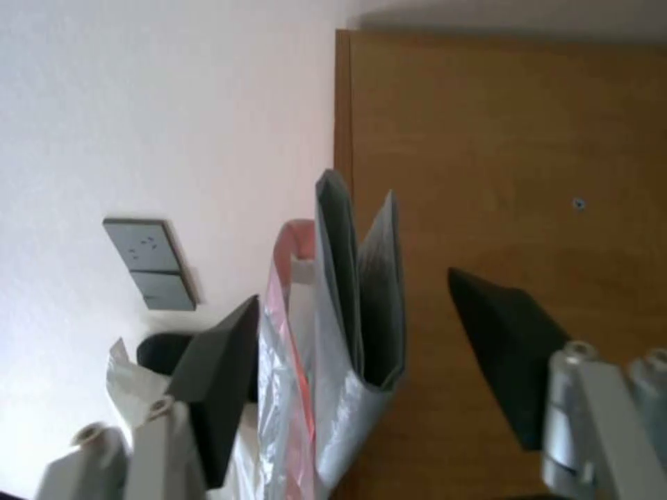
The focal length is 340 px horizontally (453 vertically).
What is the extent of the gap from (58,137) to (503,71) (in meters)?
0.47

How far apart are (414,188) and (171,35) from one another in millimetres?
256

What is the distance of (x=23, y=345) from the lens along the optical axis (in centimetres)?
70.1

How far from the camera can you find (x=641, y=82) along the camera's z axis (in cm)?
27.6

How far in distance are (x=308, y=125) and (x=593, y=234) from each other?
0.27 m

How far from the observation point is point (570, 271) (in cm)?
18.4

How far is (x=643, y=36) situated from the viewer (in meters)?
0.30

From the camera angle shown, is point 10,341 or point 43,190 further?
point 10,341

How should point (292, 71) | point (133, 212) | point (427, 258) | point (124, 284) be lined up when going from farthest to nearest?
1. point (124, 284)
2. point (133, 212)
3. point (292, 71)
4. point (427, 258)

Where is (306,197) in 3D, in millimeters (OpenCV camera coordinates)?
(-36, -52, 435)

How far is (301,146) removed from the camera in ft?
1.26

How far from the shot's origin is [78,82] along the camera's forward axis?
0.34 metres

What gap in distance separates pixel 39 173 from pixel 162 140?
0.591ft

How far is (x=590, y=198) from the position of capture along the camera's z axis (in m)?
0.21

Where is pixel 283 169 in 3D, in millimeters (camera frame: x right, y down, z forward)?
(-61, -74, 407)

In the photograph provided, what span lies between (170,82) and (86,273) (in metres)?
0.36

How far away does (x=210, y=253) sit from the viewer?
0.51 meters

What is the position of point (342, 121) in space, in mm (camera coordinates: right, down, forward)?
(6, -68, 236)

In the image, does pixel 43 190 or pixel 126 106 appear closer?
pixel 126 106

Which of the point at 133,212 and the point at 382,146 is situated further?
the point at 133,212

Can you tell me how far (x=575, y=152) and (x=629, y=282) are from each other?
0.08 m

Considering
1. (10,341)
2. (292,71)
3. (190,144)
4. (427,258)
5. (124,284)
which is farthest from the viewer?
(10,341)

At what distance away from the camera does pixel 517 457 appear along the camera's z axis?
14.0 centimetres
